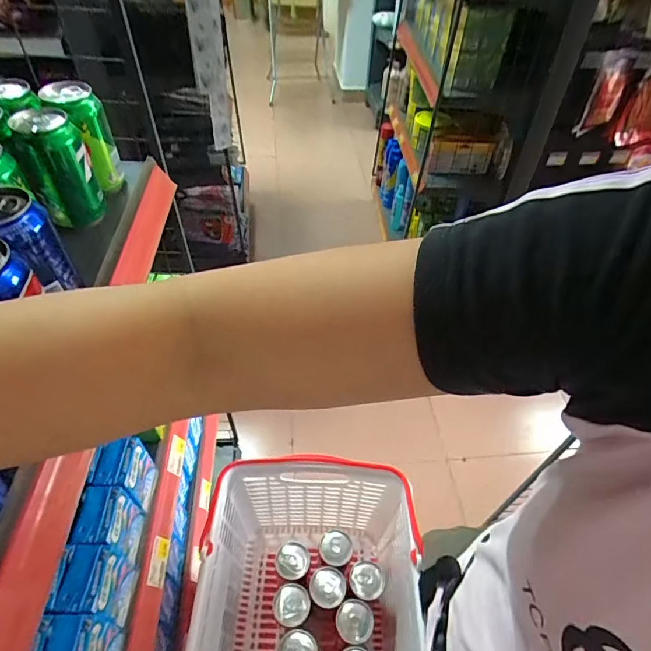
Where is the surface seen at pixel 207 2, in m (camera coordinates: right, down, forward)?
(-0.330, -0.902, 1.260)

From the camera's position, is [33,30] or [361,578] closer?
[361,578]

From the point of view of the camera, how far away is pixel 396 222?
2452mm

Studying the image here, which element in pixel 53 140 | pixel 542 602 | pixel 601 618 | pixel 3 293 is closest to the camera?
pixel 601 618

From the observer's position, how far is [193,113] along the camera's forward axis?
1819mm

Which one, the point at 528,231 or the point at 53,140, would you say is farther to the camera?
the point at 53,140

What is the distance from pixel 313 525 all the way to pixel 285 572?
17.5 centimetres

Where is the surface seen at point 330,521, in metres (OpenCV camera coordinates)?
(0.009, 0.375, 0.858)

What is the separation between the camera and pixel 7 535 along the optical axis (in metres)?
0.312

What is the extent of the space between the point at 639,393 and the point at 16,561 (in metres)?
0.390

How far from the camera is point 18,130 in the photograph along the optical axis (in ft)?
1.489

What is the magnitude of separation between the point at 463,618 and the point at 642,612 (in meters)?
0.207

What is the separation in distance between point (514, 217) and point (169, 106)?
2.028m

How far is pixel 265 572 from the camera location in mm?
819

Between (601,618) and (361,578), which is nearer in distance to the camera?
(601,618)

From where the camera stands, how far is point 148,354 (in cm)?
19.2

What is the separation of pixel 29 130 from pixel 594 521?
1.853 ft

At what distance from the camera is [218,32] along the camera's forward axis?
53.19 inches

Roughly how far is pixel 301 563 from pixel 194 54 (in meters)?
1.439

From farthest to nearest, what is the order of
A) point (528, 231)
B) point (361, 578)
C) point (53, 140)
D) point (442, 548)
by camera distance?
point (361, 578)
point (442, 548)
point (53, 140)
point (528, 231)

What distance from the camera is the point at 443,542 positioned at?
62.2 centimetres

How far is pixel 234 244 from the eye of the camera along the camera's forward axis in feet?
6.391

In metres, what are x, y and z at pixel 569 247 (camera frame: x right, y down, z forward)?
(0.093, -0.029, 0.171)
